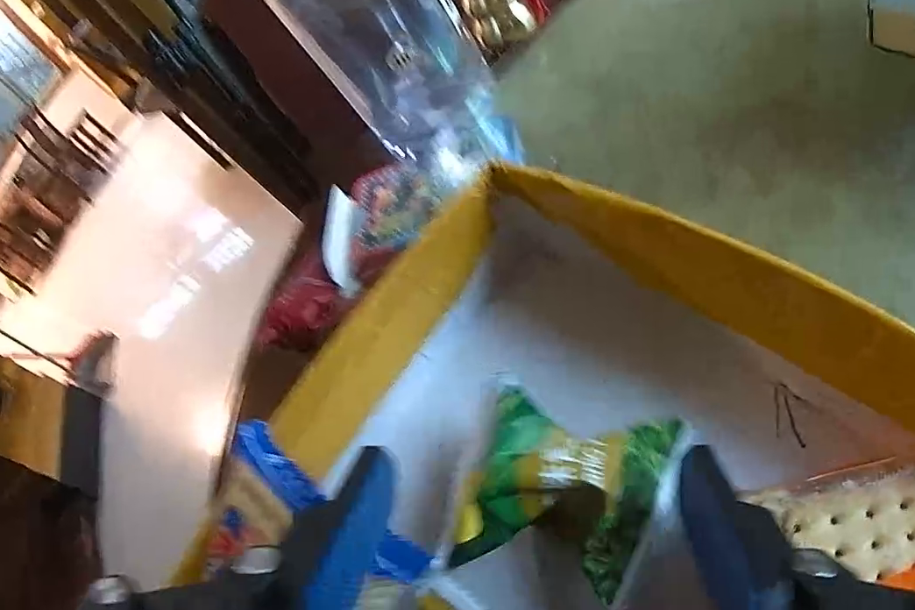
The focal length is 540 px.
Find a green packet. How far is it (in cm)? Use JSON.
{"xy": [593, 492], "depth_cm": 11.5}
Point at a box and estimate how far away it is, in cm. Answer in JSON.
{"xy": [618, 309], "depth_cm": 15.7}
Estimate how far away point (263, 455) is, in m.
0.133
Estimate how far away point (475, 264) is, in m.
0.171
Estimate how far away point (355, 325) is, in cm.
15.1
